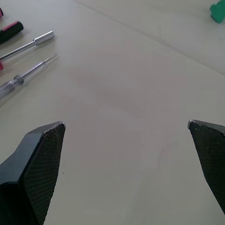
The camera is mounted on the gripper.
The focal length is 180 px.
What distance separates the screwdrivers at 6,58 from the camera? Answer: 23.3 cm.
Distance from camera: which is greater, the point at 31,138 or the point at 2,72? Answer: The point at 2,72.
Please report the distance between the lens and the point at 38,205. Answer: 6.4 cm.
Estimate how far the point at 52,177 lies from the screwdrivers at 6,58 in the physical scene. Answer: 21.4 cm.
camera to the point at 52,177 distance pls Answer: 7.8 cm.
Between the point at 195,122 and the point at 130,30, how much farther out is the latter? Answer: 21.2 cm.
How far is the point at 219,165 from where the picture was taken? Answer: 7.4 cm.
